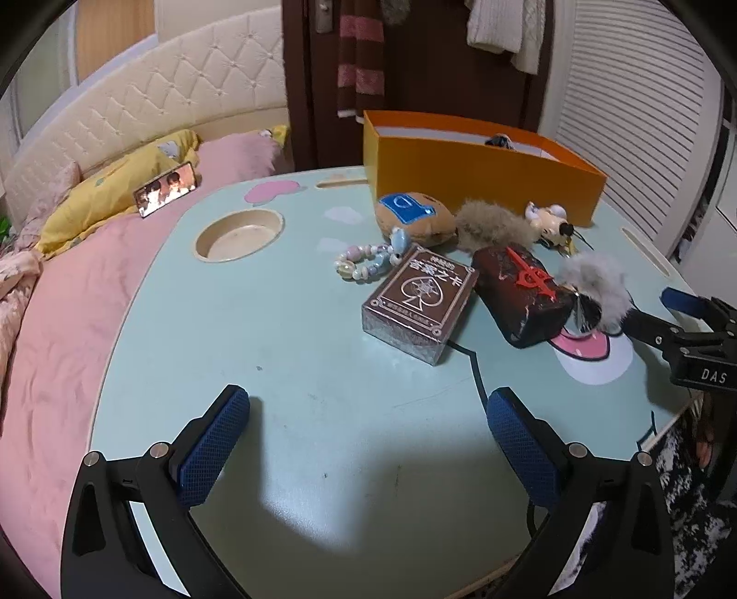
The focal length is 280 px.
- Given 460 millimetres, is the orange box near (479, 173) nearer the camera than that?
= yes
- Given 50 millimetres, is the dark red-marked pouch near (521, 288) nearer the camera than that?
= no
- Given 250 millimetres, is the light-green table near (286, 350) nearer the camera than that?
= yes
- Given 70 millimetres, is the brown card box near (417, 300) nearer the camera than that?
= no
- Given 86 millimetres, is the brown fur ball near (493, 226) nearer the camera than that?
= no
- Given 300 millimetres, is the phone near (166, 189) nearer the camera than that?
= no
